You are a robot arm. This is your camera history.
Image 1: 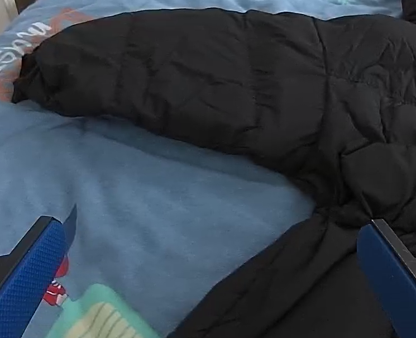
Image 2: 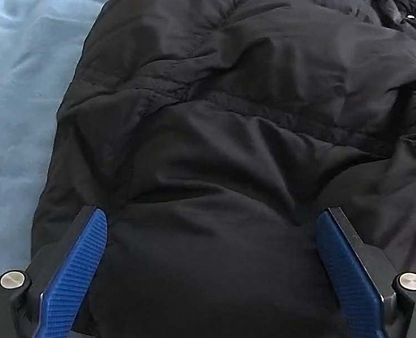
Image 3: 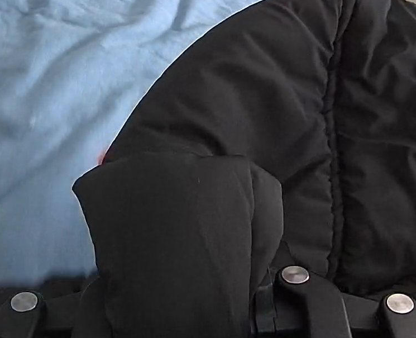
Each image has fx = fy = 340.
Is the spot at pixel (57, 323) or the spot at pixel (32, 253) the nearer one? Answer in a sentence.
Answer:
That would be the spot at pixel (57, 323).
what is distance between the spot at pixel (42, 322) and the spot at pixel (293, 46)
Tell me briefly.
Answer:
Close to 0.129 m.
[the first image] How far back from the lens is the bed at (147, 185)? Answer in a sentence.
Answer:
It's roughly 0.312 m from the lens.
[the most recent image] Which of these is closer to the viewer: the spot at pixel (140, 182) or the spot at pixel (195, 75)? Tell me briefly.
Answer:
The spot at pixel (140, 182).
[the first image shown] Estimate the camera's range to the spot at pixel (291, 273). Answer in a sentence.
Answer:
I'd say 0.227 m.
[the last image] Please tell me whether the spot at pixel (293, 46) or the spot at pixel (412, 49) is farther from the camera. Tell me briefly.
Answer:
The spot at pixel (412, 49).
